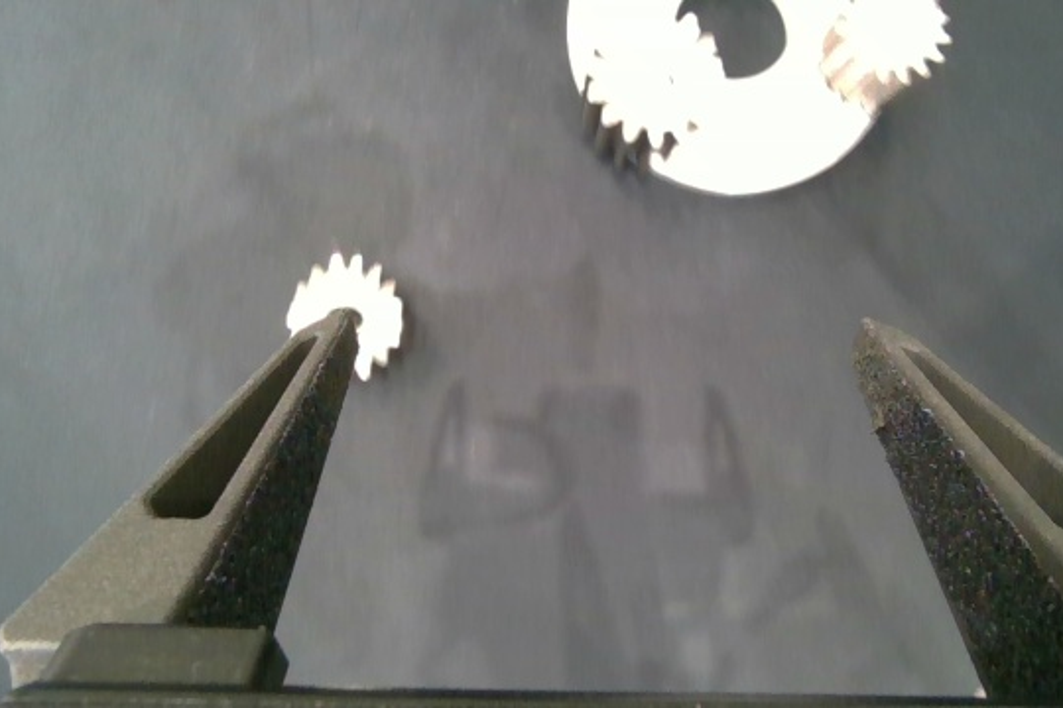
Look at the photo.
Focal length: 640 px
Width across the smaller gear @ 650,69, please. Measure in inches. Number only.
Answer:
2.3
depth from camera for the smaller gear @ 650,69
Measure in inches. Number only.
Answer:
9.9
